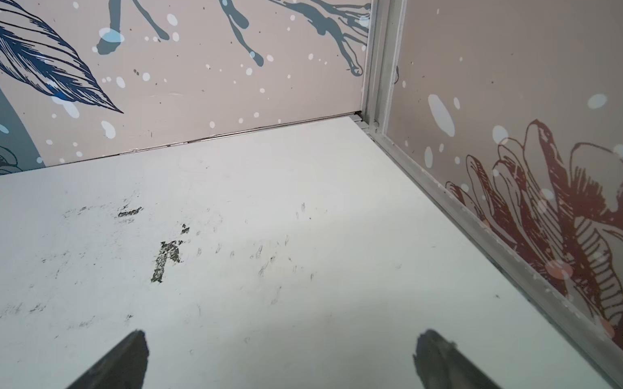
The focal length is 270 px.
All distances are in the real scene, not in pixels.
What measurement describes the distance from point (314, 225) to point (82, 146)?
1.341 feet

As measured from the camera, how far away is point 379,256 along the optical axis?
258 millimetres

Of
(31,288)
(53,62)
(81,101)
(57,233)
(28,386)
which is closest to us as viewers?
(28,386)

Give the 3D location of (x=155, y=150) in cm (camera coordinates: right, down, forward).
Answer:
(-24.3, -6.4, 40.0)

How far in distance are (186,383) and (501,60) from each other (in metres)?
0.38

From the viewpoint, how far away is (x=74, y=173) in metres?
0.36

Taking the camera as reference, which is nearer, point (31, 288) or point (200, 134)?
point (31, 288)

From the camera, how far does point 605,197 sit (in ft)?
0.78

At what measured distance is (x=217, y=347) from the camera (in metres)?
0.20

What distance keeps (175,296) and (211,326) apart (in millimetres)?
45

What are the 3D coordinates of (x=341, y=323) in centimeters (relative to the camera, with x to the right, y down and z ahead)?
(2.1, 9.1, 21.2)

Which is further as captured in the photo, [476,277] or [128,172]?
[128,172]

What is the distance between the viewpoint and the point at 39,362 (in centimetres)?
18.1

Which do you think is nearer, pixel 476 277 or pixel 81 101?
pixel 476 277

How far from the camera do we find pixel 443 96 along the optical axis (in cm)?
37.3

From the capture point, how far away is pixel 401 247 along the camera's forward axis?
266 mm

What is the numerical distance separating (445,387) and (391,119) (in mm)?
466

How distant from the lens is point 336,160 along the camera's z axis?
37.7 centimetres

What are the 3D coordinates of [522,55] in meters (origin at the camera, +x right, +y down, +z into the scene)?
(0.192, -0.120, 0.269)

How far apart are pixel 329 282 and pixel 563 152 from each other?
22.6 cm

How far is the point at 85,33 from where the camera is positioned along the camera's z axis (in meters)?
0.34

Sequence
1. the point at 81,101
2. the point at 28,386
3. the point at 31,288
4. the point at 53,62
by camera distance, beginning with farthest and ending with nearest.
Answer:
the point at 81,101, the point at 53,62, the point at 31,288, the point at 28,386

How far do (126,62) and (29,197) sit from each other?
216 millimetres
